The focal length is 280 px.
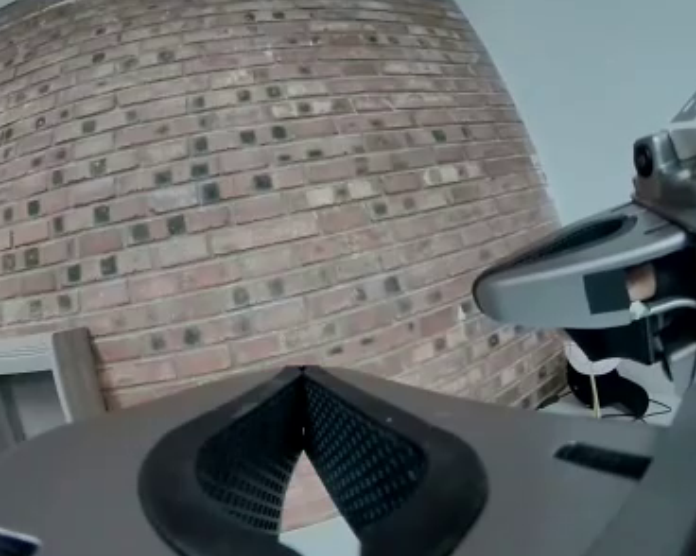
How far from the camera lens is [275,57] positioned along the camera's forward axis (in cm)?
59.9

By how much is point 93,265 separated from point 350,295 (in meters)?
0.565

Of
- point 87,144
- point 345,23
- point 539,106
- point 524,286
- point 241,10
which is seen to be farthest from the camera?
point 539,106

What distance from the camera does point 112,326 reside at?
47.3cm

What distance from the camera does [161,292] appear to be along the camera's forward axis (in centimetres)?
50.9

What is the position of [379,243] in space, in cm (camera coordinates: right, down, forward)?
(7.3, -8.0, 66.4)

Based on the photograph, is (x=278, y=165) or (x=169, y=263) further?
(x=278, y=165)

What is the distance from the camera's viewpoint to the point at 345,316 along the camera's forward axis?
2.071ft

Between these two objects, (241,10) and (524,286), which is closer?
(524,286)

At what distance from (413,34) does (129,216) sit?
1010 mm

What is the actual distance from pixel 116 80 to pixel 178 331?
0.653 meters

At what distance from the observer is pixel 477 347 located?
744 mm

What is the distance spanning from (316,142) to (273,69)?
0.245 metres

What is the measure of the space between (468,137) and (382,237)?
1.444 ft

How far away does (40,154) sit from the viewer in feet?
1.324

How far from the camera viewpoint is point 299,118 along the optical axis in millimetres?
614

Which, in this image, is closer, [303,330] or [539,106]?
[303,330]

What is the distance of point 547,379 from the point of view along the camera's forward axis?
2.735 feet

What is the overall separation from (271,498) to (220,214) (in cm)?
56.2

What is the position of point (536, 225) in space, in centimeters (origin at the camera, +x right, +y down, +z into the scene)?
(60.5, -14.7, 84.4)

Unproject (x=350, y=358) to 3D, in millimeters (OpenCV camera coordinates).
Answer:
(8, 177, 633)

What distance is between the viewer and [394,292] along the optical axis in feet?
2.200

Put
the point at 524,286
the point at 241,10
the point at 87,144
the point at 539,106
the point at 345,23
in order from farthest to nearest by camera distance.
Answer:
the point at 539,106 > the point at 345,23 > the point at 241,10 > the point at 87,144 > the point at 524,286
